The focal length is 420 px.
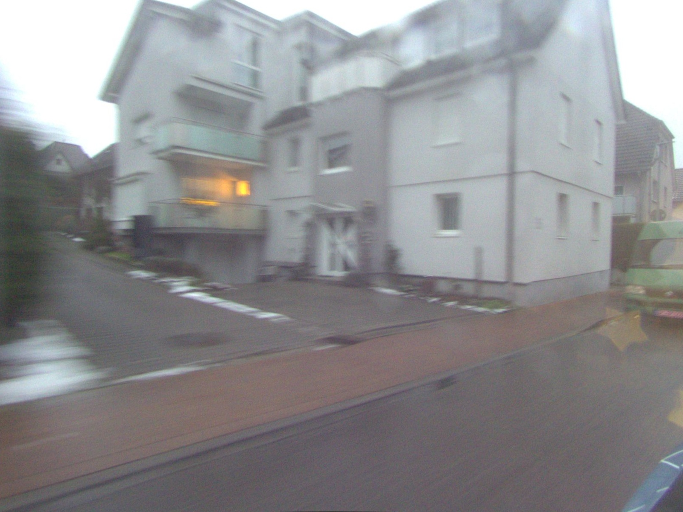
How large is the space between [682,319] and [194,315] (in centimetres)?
1000

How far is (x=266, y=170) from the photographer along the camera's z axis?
18.3m

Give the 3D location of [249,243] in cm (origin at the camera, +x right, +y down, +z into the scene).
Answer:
(-403, -53, 1847)

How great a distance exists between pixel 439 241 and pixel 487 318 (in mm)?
3946

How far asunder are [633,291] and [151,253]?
52.4 ft

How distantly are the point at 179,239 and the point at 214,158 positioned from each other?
133 inches

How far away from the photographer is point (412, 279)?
1341 cm

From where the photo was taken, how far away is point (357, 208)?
13.5 metres

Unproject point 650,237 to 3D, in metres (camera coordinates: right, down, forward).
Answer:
(7.54, -0.44, 10.48)

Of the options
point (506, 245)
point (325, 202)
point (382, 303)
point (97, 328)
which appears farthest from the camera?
point (325, 202)

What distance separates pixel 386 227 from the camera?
13787mm

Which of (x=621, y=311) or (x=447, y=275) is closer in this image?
(x=621, y=311)

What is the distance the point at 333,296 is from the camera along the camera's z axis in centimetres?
1088

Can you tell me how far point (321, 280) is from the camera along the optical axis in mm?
13857

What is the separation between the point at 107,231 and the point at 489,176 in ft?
57.0

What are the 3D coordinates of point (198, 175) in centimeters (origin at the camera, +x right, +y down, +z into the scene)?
(-600, -325, 1765)

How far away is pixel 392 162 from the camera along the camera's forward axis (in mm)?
13769

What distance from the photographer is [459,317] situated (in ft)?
29.5

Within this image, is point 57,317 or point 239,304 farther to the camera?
point 239,304

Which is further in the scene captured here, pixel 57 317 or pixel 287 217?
pixel 287 217

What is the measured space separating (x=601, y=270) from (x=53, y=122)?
54.0 ft

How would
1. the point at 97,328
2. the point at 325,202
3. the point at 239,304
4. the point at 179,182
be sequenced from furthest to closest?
the point at 179,182 → the point at 325,202 → the point at 239,304 → the point at 97,328

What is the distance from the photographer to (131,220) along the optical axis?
1721 centimetres
